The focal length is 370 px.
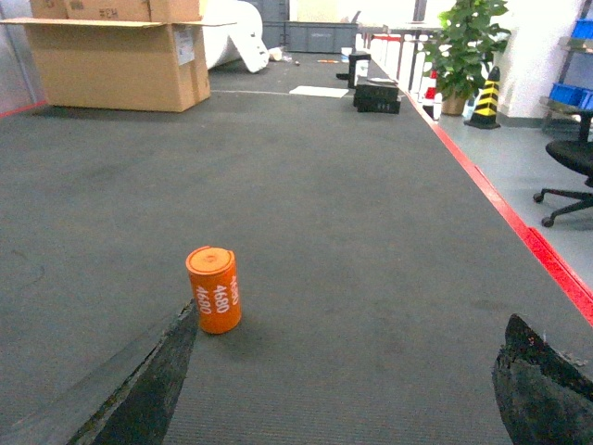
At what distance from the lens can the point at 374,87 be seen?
3.851 ft

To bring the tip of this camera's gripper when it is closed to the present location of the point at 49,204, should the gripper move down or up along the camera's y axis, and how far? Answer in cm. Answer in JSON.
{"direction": "up", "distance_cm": 6.8}

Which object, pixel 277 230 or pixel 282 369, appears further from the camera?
pixel 277 230

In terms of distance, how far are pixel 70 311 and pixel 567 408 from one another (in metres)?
0.459

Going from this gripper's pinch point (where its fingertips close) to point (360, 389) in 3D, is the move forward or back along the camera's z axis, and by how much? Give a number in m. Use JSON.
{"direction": "forward", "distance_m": 0.235}

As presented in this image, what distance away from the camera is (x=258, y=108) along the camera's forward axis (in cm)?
123.2

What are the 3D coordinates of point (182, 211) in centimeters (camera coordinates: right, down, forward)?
(-20.0, -3.1, 61.4)

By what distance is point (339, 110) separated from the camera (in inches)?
48.26

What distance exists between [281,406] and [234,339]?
0.291ft

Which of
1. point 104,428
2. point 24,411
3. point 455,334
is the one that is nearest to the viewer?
point 104,428

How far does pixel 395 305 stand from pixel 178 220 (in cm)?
35.7

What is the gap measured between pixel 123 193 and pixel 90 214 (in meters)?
0.086

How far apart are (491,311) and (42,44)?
137.2 cm

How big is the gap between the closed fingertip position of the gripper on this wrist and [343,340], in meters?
0.298

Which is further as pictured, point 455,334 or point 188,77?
point 188,77

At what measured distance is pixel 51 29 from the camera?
42.61 inches

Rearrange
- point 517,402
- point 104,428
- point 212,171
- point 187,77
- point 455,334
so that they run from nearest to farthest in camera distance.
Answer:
1. point 104,428
2. point 517,402
3. point 455,334
4. point 212,171
5. point 187,77

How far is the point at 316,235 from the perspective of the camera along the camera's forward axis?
0.562 meters

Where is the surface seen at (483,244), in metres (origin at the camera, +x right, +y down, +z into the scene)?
(0.265, 0.020, 0.552)

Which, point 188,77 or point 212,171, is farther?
point 188,77

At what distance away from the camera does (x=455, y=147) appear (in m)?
0.933

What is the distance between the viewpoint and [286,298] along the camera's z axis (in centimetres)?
43.6

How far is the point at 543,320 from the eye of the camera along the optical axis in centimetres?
41.7

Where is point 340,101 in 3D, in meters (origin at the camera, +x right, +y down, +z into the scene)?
(0.132, -0.470, 1.354)

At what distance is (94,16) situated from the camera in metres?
1.080

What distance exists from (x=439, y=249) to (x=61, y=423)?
53.1cm

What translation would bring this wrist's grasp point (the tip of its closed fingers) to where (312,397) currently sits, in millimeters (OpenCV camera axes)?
(-1, 124, 228)
